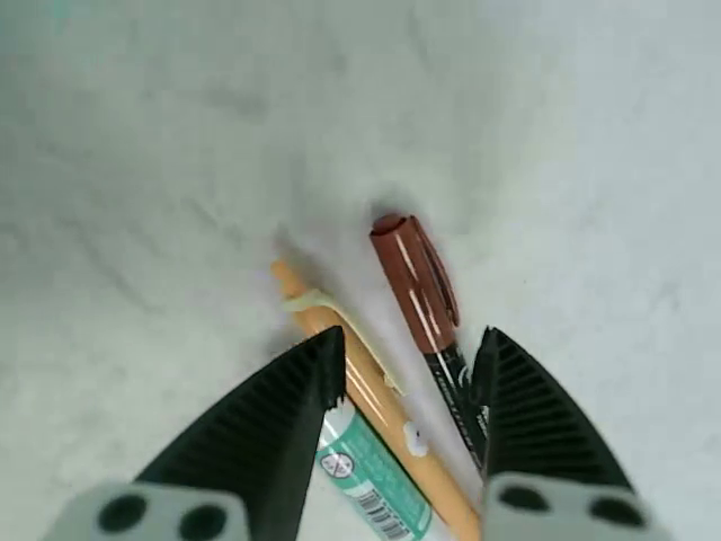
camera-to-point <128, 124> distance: 134 mm
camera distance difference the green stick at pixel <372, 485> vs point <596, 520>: 101 mm
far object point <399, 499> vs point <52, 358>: point <399, 499>
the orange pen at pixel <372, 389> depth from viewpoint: 167 mm
